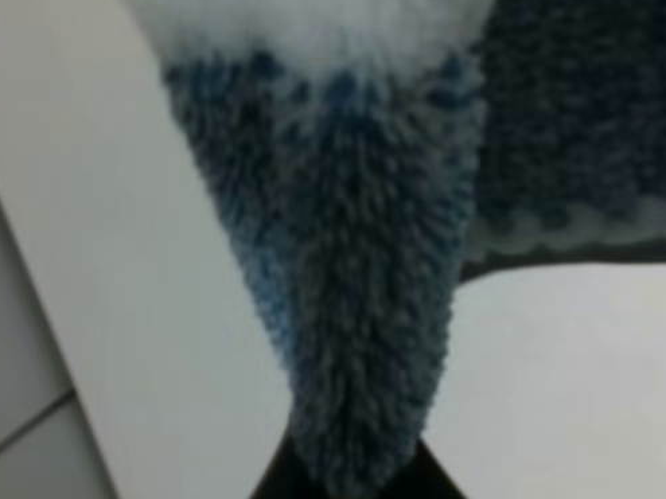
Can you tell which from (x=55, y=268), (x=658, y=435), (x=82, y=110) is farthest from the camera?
(x=55, y=268)

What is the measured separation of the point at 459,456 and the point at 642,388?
0.206ft

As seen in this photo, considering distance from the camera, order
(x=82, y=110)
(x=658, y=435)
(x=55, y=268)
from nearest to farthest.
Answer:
1. (x=658, y=435)
2. (x=82, y=110)
3. (x=55, y=268)

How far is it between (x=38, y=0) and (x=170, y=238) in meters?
0.081

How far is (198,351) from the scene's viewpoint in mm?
284

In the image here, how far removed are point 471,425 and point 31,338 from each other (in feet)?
0.553

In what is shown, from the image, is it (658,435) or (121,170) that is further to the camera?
(121,170)

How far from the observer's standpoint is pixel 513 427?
0.235 meters

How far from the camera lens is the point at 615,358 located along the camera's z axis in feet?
0.687

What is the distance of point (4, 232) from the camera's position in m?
0.297

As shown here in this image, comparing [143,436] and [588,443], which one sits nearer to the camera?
[588,443]

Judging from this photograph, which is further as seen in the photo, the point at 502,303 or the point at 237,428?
the point at 237,428

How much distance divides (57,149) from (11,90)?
2.3 cm

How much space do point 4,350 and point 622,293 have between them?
0.215 m

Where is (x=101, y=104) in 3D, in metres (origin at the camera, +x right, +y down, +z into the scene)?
(-0.071, -0.045, 0.250)

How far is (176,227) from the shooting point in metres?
0.261

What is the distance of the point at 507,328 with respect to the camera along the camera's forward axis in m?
0.220

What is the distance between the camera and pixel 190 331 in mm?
281

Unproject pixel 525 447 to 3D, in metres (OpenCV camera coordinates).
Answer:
(0.055, 0.057, 0.236)

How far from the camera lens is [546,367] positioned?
0.220 metres

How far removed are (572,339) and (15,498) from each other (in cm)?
21.2

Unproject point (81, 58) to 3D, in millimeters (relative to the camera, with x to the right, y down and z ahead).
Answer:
(-75, -57, 245)

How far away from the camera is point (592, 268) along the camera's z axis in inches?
7.89
